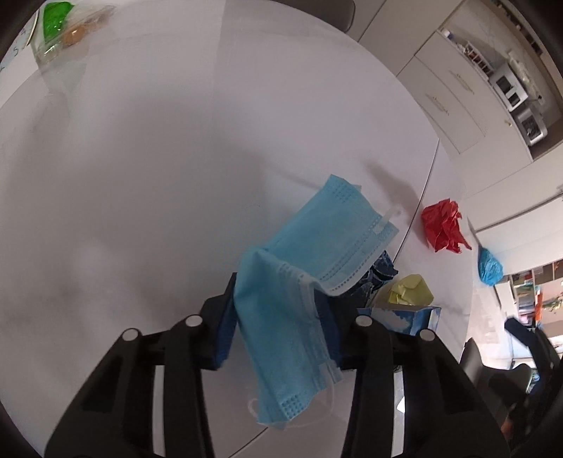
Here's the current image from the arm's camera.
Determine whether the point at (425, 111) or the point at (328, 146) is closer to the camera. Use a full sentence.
Out of the point at (425, 111) and the point at (328, 146), closest to the camera is the point at (328, 146).
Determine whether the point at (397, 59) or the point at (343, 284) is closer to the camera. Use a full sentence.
Out of the point at (397, 59) and the point at (343, 284), closest to the camera is the point at (343, 284).
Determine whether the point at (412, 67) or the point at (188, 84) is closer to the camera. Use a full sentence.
Out of the point at (412, 67) and the point at (188, 84), closest to the camera is the point at (188, 84).
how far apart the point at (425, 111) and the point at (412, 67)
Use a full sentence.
From the point at (425, 111) to the point at (412, 67) it is 37.0 cm.
